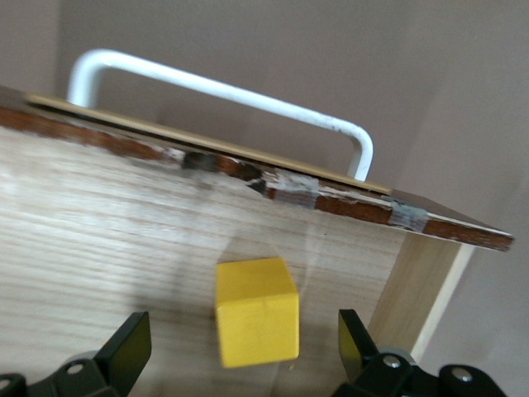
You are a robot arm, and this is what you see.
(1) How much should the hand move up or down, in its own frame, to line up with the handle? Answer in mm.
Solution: It's 120 millimetres up.
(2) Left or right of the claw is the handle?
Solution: Left, no doubt.
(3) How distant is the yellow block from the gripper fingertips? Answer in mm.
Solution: roughly 22 millimetres
